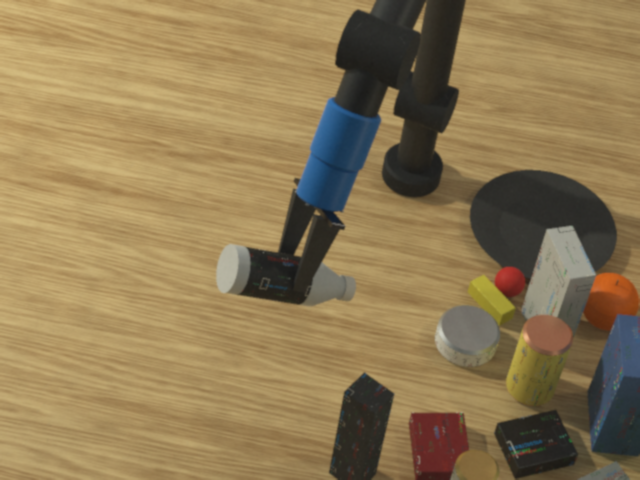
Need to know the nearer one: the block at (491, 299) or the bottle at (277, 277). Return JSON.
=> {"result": "bottle"}
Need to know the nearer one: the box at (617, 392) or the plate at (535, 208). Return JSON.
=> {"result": "box"}
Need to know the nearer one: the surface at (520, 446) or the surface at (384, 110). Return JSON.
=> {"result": "surface at (520, 446)"}
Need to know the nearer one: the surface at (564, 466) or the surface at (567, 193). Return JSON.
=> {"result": "surface at (564, 466)"}
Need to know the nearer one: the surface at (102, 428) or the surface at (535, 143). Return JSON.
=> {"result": "surface at (102, 428)"}
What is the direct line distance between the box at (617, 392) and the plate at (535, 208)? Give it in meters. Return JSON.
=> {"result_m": 0.44}
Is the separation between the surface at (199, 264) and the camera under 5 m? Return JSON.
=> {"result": true}
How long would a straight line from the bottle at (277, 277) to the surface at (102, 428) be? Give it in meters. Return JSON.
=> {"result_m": 0.38}
